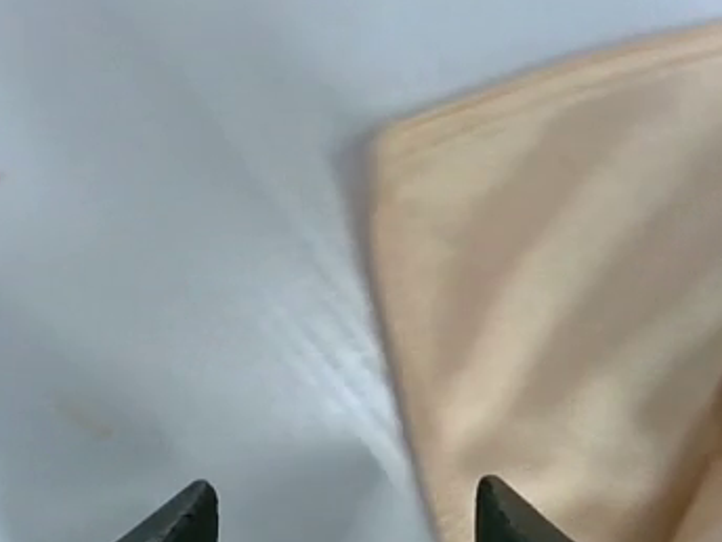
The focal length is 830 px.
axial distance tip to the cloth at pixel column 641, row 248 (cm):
7
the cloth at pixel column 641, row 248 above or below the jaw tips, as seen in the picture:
above
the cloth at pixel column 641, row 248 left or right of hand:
right
